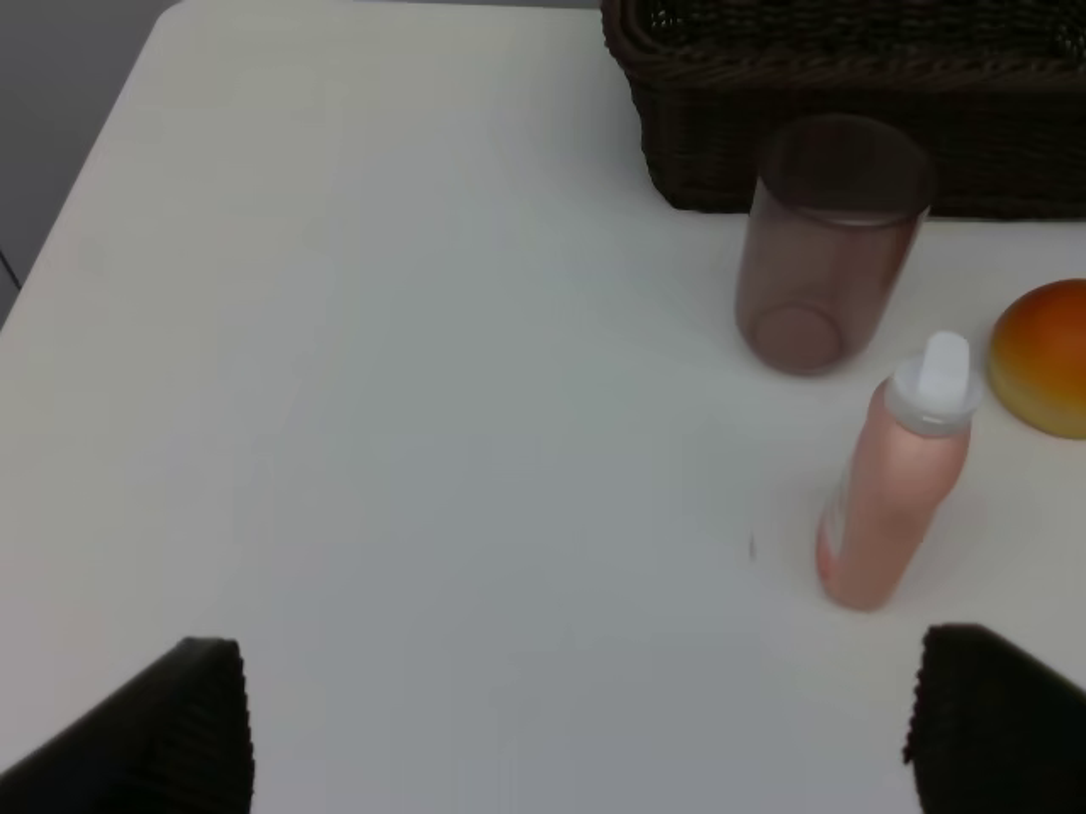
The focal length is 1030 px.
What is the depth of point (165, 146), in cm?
56.3
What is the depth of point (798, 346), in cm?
45.4
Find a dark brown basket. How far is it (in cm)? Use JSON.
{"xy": [978, 77], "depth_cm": 44.2}
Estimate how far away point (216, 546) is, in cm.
42.2
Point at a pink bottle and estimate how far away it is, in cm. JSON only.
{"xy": [906, 465], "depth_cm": 33.3}
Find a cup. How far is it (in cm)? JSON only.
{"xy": [845, 185], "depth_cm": 40.1}
